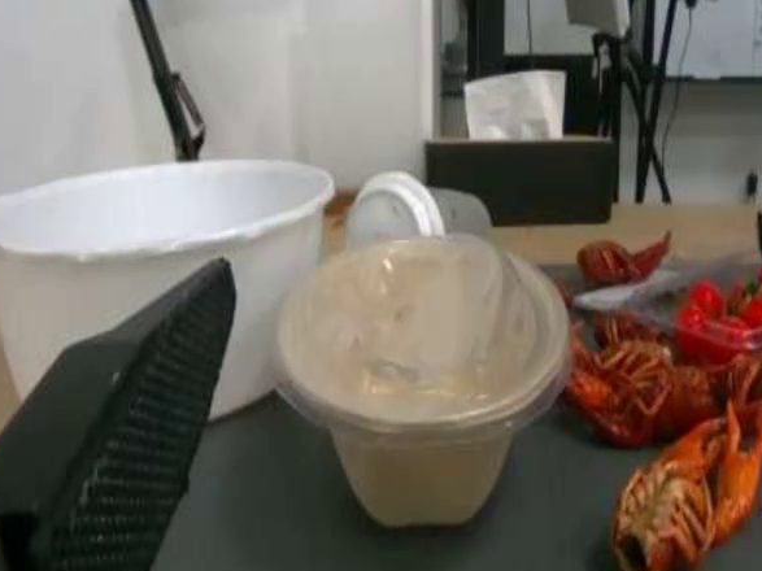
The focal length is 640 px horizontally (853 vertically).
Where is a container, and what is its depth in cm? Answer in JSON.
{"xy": [434, 412], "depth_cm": 24.1}
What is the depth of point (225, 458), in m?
0.345
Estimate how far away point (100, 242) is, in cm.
47.6
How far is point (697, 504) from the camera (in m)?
0.264
